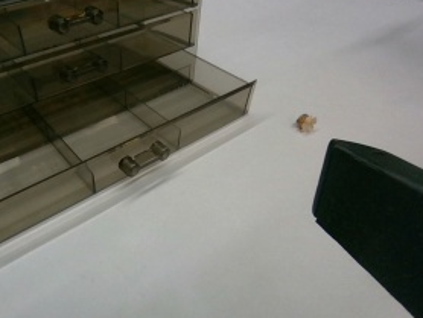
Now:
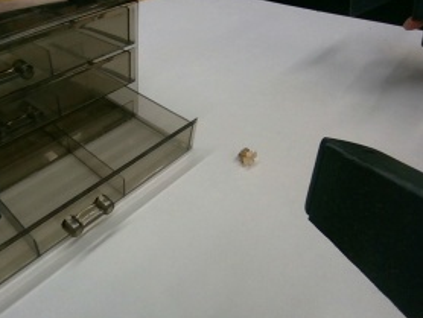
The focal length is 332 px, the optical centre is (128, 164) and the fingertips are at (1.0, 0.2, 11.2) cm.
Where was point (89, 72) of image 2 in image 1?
[151, 28]
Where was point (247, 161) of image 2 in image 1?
[305, 127]
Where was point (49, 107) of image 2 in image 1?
[112, 58]
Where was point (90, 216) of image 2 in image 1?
[146, 159]
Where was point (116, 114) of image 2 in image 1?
[172, 78]
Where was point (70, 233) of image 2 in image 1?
[126, 173]
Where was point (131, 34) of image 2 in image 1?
out of view
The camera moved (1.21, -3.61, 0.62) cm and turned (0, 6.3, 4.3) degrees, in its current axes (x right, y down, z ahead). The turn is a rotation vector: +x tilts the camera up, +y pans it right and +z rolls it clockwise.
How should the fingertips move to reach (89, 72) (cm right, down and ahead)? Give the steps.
Same point in image 1: (151, 28)
Lens distortion: small
With the camera's turn undone = (151, 28) rotated by (0, -6.3, -4.3) degrees = (104, 28)
Parallax in y = 28 − 72 = -44 px
Pixels from centre = 28 − 164 = -136 px
Depth = (focal length × move down − pixels from centre × move ahead) / parallax = (332 × (-3.61) − (-136) × 0.62) / (-44) = (-1198.52 − (-84.32)) / (-44) = -1114.2 / (-44) = 25.3 cm
Right of the camera = (x − centre x) × depth / focal length = (89 − 128) × 25.3 / 332 = -3.0 cm
Down from the camera = (y − centre y) × depth / focal length = (72 − 164) × 25.3 / 332 = -7.0 cm
From the fingertips = (right, down, depth) − fingertips = (-3.0, -7.0, 25.3) − (1.0, 0.2, 11.2) = (-4.0, -7.2, 14.1) cm
Between the fingers? no
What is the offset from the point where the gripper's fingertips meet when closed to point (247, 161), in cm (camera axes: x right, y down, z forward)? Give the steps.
Same point in image 1: (305, 127)
Lens distortion: small
With the camera's turn undone = (305, 127) rotated by (0, -6.3, -4.3) degrees = (258, 118)
Parallax in y = 118 − 161 = -43 px
Pixels from centre = 118 − 164 = -46 px
Depth = (focal length × move down − pixels from centre × move ahead) / parallax = (332 × (-3.61) − (-46) × 0.62) / (-43) = (-1198.52 − (-28.52)) / (-43) = -1170 / (-43) = 27.2 cm
Right of the camera = (x − centre x) × depth / focal length = (247 − 128) × 27.2 / 332 = 9.7 cm
Down from the camera = (y − centre y) × depth / focal length = (161 − 164) × 27.2 / 332 = -0.2 cm
From the fingertips = (right, down, depth) − fingertips = (9.7, -0.2, 27.2) − (1.0, 0.2, 11.2) = (8.7, -0.4, 16.0) cm
Between the fingers? no
